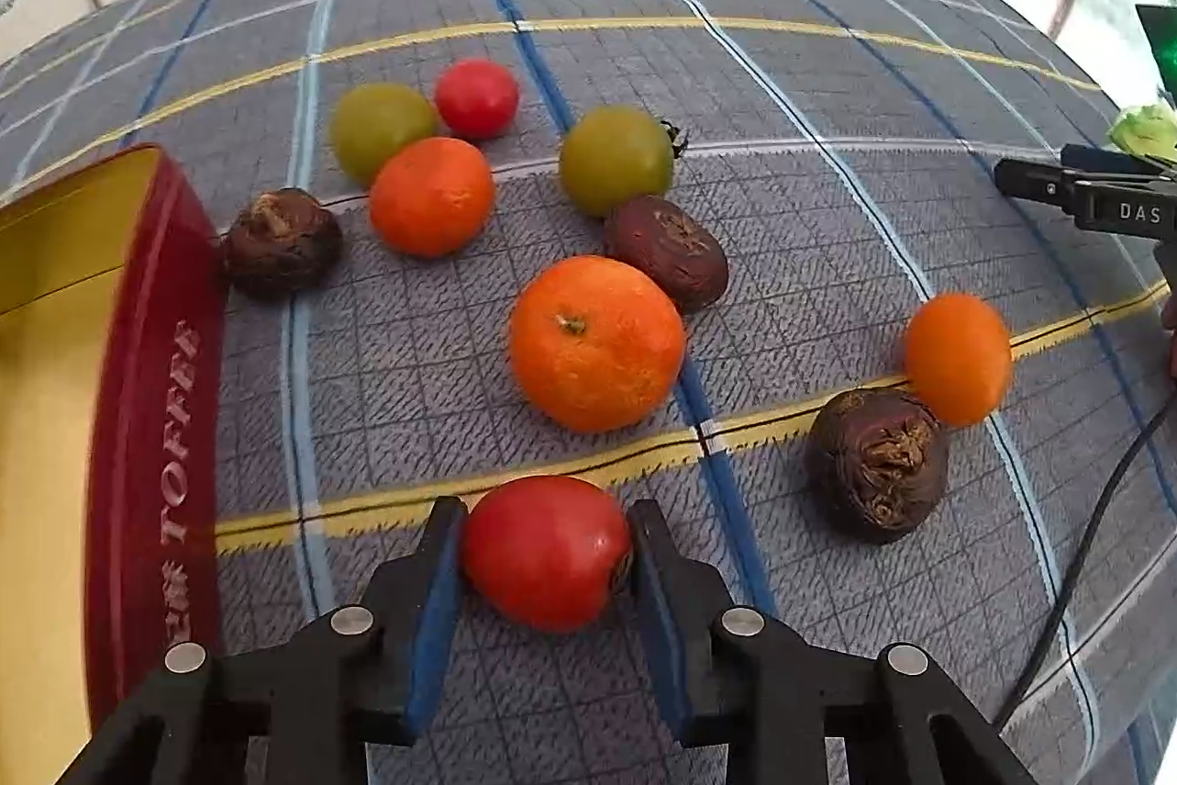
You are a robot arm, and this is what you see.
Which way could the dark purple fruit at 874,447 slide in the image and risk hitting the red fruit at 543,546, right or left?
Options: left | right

left

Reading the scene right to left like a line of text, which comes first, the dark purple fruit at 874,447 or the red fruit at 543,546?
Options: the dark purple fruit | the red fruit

the dark purple fruit

